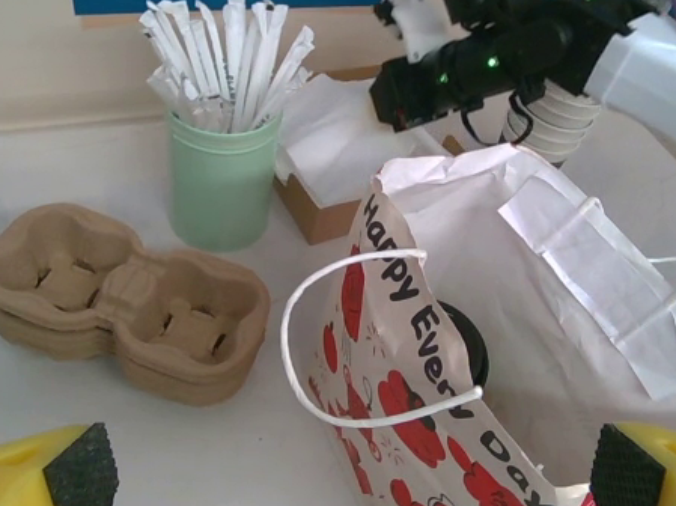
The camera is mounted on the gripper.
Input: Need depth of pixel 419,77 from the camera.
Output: 0.540 m
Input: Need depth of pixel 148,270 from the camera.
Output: 0.472 m
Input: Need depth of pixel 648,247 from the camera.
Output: 0.728 m
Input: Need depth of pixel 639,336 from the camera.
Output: 0.336 m
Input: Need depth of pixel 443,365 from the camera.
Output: 0.281 m
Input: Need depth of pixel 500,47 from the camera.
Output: 0.446 m
